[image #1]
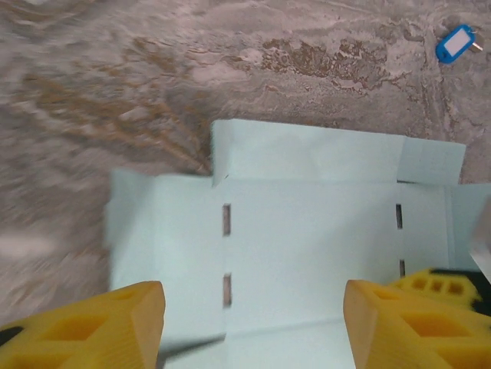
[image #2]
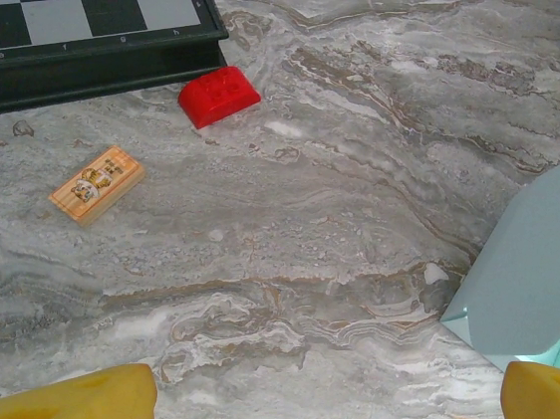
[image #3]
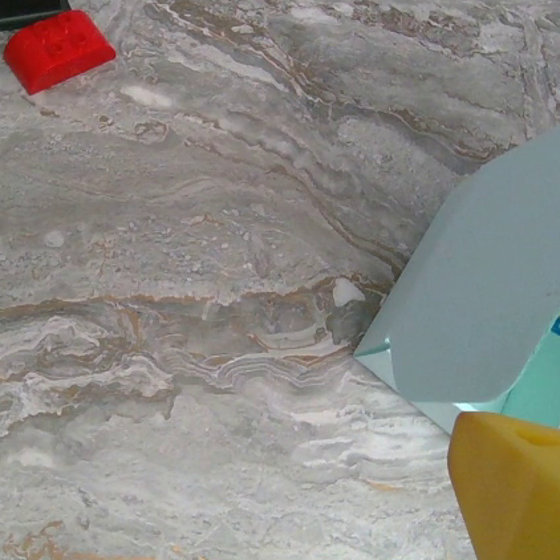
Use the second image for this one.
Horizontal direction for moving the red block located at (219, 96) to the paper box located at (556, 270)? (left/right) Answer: right
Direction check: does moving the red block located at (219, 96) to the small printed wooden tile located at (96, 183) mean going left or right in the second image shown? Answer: left
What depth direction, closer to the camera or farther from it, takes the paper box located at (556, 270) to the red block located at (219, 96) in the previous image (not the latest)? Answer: farther
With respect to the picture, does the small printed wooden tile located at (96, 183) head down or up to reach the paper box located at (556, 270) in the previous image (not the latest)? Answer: down
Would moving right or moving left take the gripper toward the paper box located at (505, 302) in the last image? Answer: right
